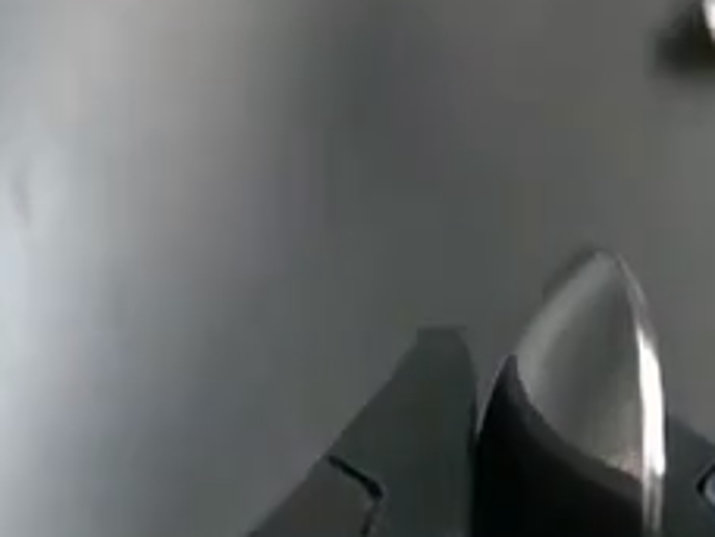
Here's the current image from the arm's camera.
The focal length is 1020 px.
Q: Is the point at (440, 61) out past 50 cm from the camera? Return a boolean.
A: false
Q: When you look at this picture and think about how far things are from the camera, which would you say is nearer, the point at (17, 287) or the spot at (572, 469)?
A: spot at (572, 469)
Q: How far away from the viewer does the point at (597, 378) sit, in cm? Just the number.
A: 8
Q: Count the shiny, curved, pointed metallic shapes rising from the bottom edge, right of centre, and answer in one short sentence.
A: There is one shiny, curved, pointed metallic shape there.
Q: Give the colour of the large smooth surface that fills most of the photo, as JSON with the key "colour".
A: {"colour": "grey"}
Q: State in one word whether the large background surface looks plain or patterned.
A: Plain
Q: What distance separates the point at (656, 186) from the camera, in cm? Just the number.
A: 36
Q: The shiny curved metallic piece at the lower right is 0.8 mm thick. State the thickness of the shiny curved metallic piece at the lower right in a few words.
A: 0.8 mm thick
